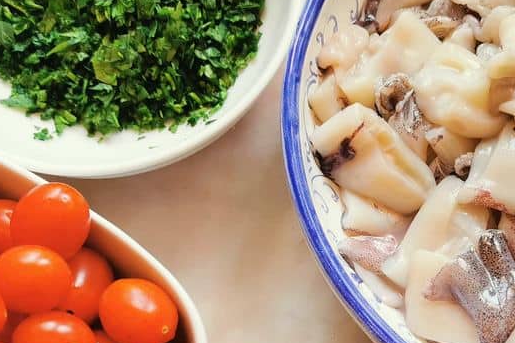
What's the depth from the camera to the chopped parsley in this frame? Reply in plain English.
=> 39.4cm from the camera.
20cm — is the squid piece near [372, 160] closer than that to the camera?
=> no
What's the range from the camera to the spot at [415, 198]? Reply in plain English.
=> Roughly 37.0cm from the viewpoint.
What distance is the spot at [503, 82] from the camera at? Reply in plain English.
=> It's about 35.7cm away.
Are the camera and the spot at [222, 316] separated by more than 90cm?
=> no
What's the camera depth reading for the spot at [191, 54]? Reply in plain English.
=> Estimated at 39.7cm.
